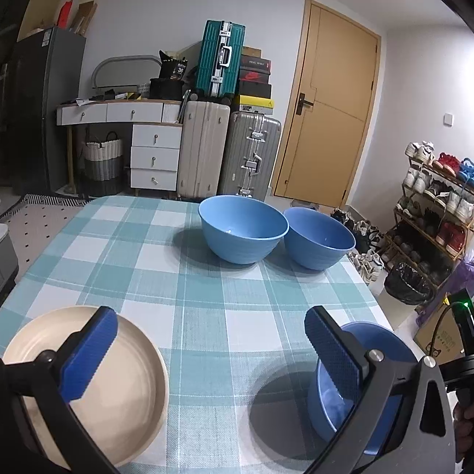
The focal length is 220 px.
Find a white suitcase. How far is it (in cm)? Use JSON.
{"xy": [206, 122], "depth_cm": 130.2}
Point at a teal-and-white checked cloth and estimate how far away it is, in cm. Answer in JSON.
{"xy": [226, 328], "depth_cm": 29.4}
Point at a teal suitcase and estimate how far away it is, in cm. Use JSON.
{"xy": [222, 61], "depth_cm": 110.8}
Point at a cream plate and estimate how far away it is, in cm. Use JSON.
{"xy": [123, 405], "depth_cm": 17.2}
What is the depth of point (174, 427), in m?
0.170
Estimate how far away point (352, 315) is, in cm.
33.6
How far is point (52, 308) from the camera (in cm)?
25.6
